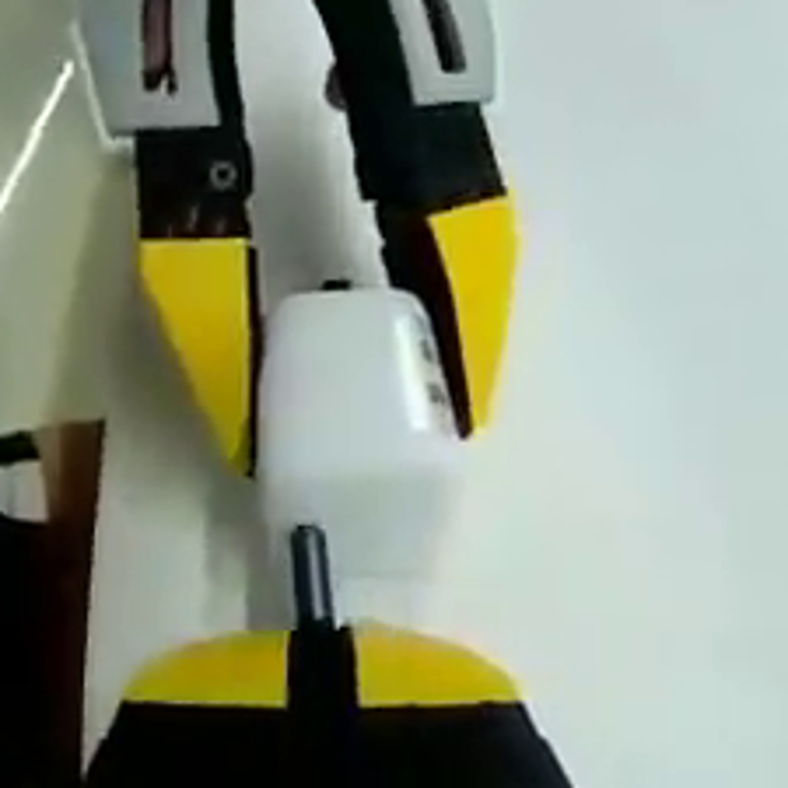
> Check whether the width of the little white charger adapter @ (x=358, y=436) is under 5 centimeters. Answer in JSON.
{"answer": true}
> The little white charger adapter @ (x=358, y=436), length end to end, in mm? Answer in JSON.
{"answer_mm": 59}
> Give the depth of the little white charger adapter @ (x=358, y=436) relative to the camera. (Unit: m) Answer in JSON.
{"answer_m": 0.128}
